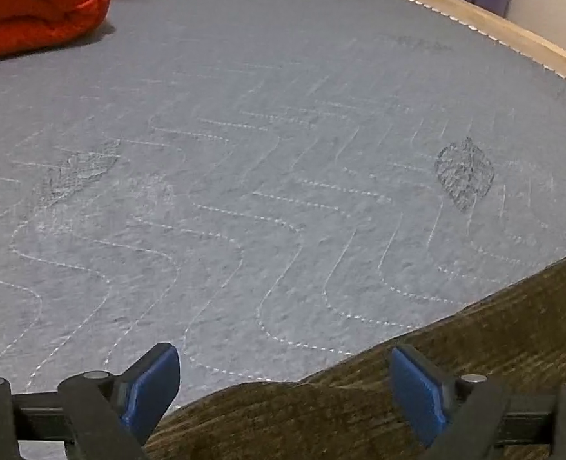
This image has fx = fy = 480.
closer: the spot at (63, 27) or the grey quilted mattress located at (274, 141) = grey quilted mattress located at (274, 141)
